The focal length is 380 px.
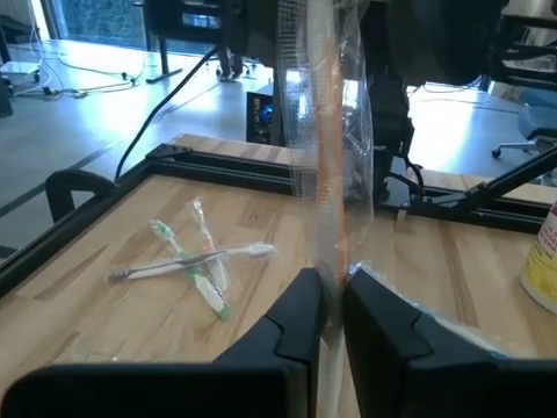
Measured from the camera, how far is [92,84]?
3.939m

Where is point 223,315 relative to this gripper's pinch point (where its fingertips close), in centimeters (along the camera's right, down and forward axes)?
(-7.2, 8.8, 27.7)

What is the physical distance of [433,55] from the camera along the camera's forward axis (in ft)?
0.433

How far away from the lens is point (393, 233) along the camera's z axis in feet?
1.727

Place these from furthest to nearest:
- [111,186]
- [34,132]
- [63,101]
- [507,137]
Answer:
1. [63,101]
2. [507,137]
3. [34,132]
4. [111,186]

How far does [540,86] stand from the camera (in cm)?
14.5

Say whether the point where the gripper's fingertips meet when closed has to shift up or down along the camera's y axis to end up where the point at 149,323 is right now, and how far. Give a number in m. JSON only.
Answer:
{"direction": "down", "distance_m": 0.092}

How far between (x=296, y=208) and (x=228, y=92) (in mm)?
3782

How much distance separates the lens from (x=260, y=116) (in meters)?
2.431

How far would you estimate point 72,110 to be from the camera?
11.124 feet

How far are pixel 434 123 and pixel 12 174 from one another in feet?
10.924

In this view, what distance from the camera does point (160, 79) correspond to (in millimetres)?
4287

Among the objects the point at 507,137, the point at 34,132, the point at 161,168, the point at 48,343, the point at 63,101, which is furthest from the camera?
the point at 63,101

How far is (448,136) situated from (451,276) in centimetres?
306.8

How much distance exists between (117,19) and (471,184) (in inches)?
195.66

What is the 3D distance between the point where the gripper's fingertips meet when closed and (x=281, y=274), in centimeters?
34.1

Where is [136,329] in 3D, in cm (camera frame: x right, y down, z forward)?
(-13.7, 11.6, 36.8)

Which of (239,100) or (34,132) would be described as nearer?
(34,132)

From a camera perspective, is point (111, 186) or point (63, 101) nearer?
point (111, 186)

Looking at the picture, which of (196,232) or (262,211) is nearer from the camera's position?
(196,232)

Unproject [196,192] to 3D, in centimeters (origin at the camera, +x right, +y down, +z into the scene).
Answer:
(-12.8, -2.6, 60.2)

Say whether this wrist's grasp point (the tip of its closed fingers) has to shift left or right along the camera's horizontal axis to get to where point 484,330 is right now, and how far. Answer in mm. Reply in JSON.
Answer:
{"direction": "right", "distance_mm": 201}

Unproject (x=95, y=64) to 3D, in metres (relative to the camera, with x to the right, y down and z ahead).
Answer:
(-2.118, -1.678, 4.466)

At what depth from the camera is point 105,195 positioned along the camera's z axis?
0.543 metres

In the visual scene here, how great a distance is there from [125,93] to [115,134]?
3.586ft

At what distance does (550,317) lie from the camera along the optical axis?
0.398 metres

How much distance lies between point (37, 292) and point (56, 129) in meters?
3.079
